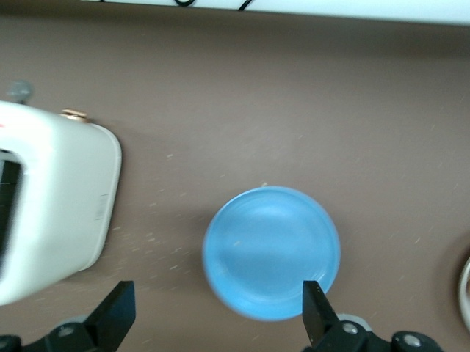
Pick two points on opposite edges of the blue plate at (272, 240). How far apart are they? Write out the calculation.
Real span ~ 20.3 cm
Opposite edges: (218, 295), (322, 209)
Span in pixels = sqrt((322 - 218)**2 + (295 - 209)**2) = 135 px
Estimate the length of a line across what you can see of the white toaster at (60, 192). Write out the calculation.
Real span ~ 21.0 cm
Opposite edges: (60, 115), (60, 279)
Span in pixels = 279 - 115 = 164 px
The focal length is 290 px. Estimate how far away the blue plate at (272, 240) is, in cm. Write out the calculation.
Distance = focal length * real span / span in pixels = 290 * 20.3 / 135 = 43.6 cm
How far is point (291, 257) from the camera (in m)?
0.43
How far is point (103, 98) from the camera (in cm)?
45.7
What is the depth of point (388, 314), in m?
0.44
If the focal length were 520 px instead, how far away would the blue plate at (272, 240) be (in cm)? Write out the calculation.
Distance = focal length * real span / span in pixels = 520 * 20.3 / 135 = 78.2 cm
